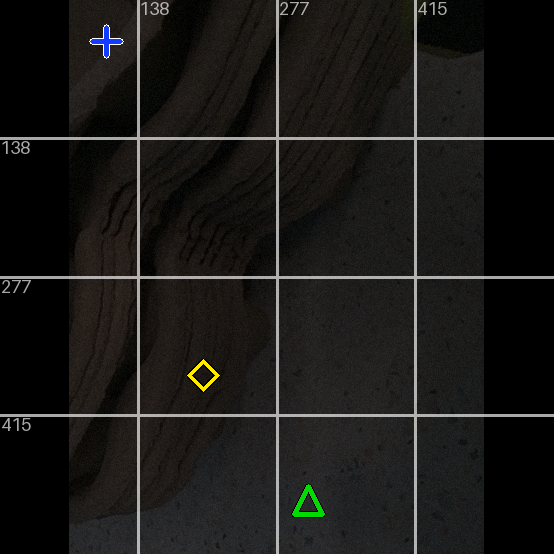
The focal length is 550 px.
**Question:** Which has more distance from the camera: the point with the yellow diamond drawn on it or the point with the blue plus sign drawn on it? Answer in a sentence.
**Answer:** The point with the blue plus sign drawn on it is the more distant one.

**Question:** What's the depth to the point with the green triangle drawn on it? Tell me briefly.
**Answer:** Approximately 0.190 m.

